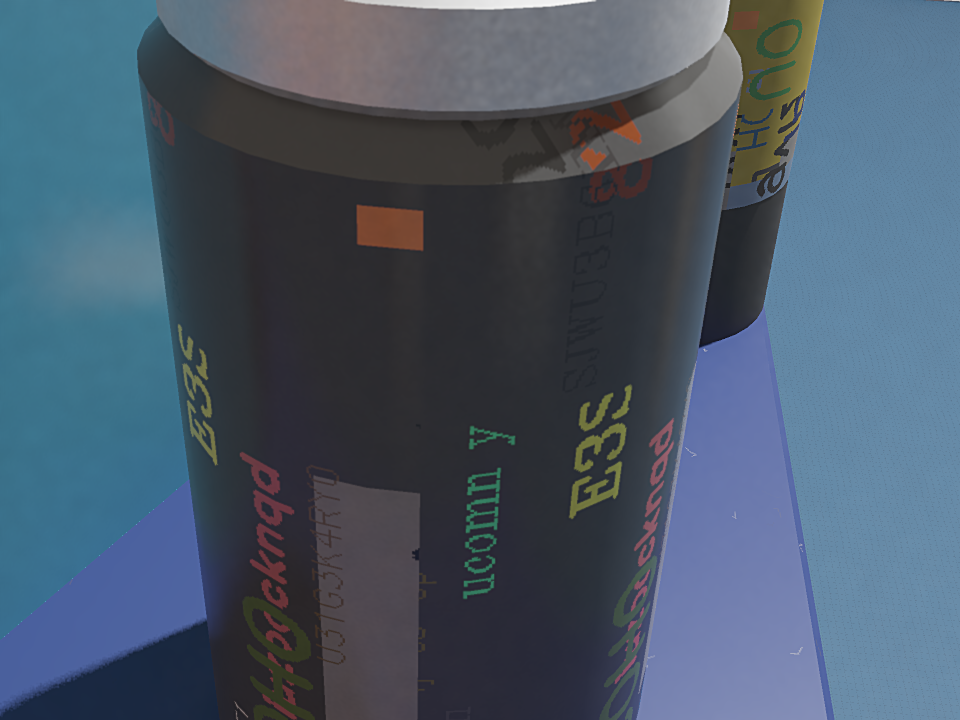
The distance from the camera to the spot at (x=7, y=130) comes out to 21 centimetres.
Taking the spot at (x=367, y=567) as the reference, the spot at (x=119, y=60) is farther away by 6 centimetres.
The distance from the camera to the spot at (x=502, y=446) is 16 centimetres.
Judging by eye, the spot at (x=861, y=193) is 209 centimetres from the camera.
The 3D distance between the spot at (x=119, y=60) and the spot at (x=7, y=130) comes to 3 centimetres.
